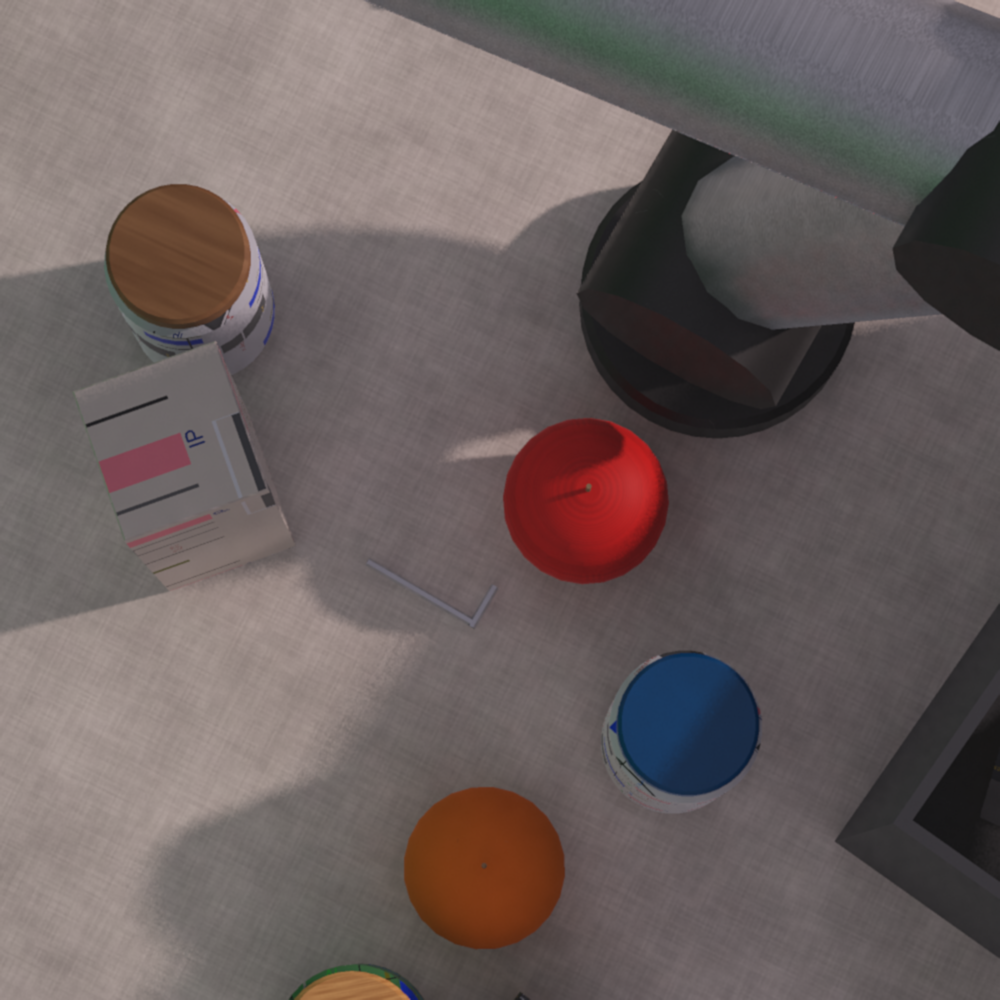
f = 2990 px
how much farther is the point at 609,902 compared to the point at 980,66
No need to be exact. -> That's about 0.5 m.
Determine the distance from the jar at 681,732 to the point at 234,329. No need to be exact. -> I'd say 0.3 m.
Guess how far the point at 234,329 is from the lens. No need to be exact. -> Around 1.4 m.
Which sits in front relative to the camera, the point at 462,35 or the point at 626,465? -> The point at 462,35 is closest.
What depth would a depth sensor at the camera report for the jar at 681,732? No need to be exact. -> Approximately 1.4 m.
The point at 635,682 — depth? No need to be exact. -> Its depth is about 1.4 m.
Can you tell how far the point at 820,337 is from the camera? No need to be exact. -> Looks like 1.5 m.
